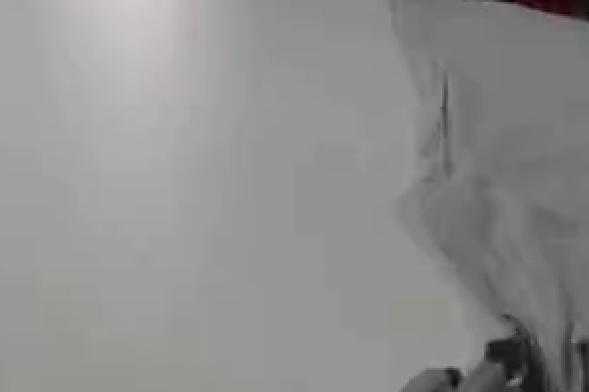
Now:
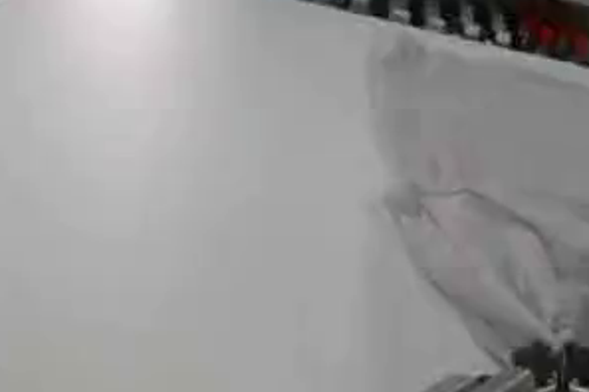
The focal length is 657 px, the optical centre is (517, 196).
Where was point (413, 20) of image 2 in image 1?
hidden
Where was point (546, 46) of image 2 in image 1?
hidden
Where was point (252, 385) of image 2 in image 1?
[232, 230]
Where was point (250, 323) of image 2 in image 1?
[232, 191]
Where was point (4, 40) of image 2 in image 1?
out of view
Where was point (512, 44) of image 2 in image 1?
hidden
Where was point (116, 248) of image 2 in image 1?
[120, 139]
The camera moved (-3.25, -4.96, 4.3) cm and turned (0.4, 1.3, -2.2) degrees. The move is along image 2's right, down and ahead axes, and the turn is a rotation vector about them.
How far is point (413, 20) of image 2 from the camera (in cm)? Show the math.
In image 1: hidden, so can't triangulate
Estimated depth ≈ 133.5 cm
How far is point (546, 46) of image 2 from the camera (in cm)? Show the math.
In image 1: hidden, so can't triangulate
Estimated depth ≈ 134.6 cm
